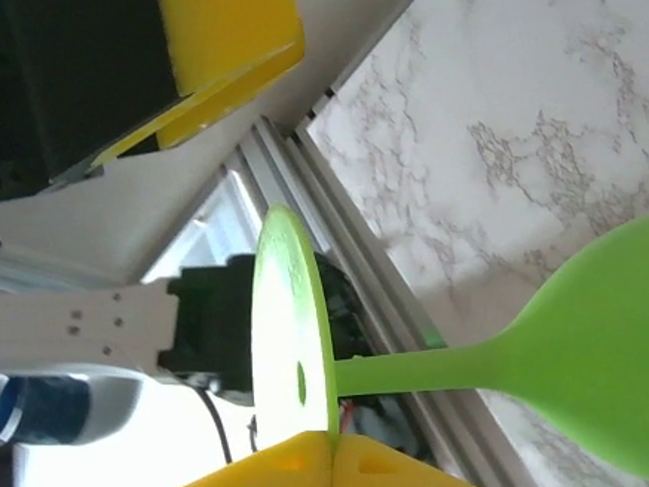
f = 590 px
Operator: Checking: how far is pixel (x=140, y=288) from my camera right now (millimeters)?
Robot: Roughly 367 millimeters.
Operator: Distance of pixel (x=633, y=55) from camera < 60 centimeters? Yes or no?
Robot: Yes.
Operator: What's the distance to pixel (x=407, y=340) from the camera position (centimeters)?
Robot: Maybe 42.9 centimeters.
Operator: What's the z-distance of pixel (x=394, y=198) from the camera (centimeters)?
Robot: The depth is 47.4 centimeters.
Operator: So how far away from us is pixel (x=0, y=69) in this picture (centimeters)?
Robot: It's about 13.0 centimeters away.
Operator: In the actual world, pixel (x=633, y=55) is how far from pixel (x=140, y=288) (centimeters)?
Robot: They're about 34.6 centimeters apart.
